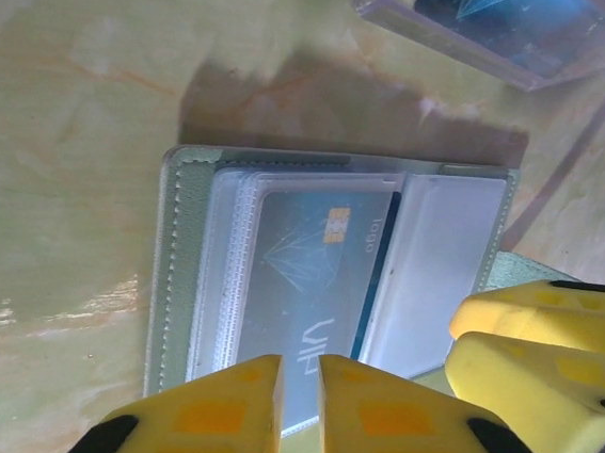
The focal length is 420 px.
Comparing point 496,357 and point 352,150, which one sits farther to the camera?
point 352,150

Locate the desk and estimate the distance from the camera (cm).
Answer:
(50, 123), 8.3 cm

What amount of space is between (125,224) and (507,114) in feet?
0.510

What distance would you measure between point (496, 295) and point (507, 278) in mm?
81

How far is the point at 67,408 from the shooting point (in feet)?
0.356

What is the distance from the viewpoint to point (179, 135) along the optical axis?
0.326ft

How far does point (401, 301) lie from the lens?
165mm

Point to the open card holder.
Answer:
(173, 282)

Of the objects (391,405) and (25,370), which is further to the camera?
(25,370)

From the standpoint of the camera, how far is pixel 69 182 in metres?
0.089

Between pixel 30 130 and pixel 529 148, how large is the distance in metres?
0.197

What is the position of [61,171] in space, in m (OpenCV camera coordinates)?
(-0.051, -0.012, 0.088)

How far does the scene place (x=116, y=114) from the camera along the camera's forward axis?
0.090 m

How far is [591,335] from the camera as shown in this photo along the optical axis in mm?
126

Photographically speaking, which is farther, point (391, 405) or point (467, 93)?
point (467, 93)

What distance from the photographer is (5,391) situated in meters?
0.098

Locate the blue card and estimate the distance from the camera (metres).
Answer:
(296, 282), 0.121 metres

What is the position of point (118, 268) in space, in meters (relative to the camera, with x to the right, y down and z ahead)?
(-0.045, 0.010, 0.103)

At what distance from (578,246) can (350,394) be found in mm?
269

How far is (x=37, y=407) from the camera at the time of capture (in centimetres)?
10.4
